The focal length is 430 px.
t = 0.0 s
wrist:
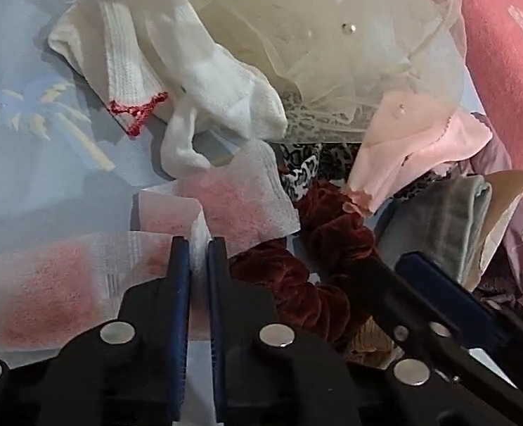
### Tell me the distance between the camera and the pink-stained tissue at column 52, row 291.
roughly 125 mm

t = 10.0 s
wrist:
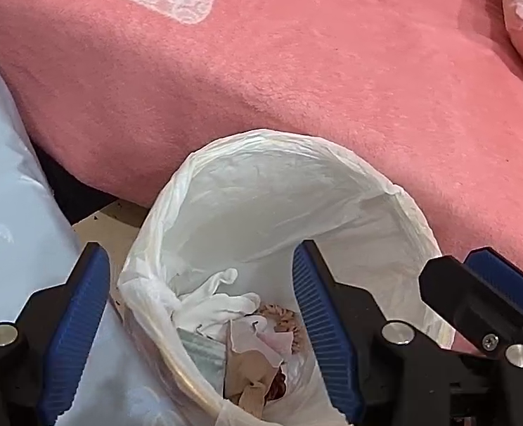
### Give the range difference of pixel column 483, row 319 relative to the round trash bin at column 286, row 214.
roughly -309 mm

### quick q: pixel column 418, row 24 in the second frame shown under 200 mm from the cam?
no

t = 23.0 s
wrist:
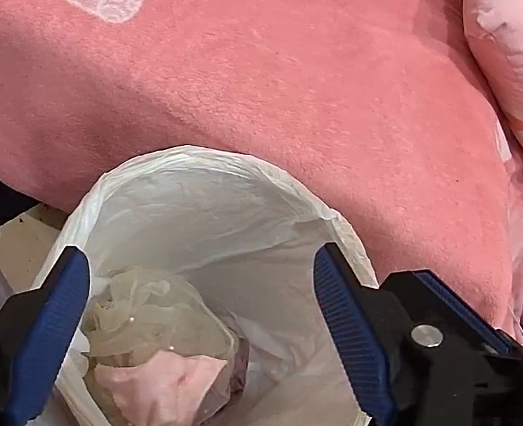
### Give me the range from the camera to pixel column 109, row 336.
roughly 353 mm

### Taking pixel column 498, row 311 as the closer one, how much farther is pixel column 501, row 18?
roughly 72 mm

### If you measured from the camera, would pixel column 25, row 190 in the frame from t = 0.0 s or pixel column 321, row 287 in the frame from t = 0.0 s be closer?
pixel column 25, row 190 in the frame from t = 0.0 s

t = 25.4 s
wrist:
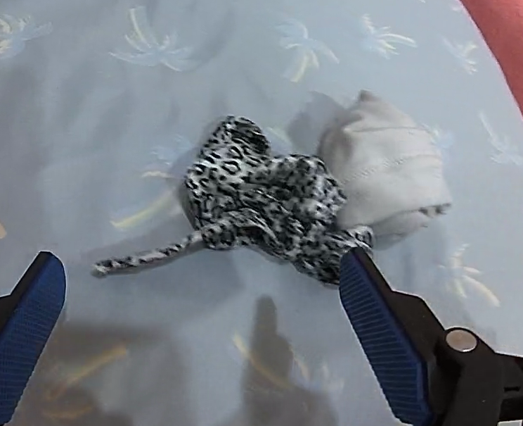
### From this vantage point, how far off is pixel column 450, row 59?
roughly 308 mm

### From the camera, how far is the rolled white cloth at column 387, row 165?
roughly 179 mm

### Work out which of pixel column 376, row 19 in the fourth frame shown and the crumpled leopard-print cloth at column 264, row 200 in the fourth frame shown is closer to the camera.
the crumpled leopard-print cloth at column 264, row 200 in the fourth frame shown

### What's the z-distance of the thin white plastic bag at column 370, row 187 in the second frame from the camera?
roughly 374 mm

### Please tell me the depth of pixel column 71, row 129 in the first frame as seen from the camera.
roughly 157 mm

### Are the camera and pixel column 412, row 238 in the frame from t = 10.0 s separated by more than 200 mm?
yes

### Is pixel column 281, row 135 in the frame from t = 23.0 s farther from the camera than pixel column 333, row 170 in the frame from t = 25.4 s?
yes

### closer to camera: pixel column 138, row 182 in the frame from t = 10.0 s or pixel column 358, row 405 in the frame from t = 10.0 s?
pixel column 358, row 405 in the frame from t = 10.0 s

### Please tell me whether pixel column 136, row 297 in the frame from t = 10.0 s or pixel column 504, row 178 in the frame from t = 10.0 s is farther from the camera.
pixel column 504, row 178 in the frame from t = 10.0 s

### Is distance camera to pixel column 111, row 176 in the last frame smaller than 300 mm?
yes

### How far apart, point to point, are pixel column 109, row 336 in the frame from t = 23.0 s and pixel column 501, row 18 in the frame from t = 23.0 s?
roughly 577 mm

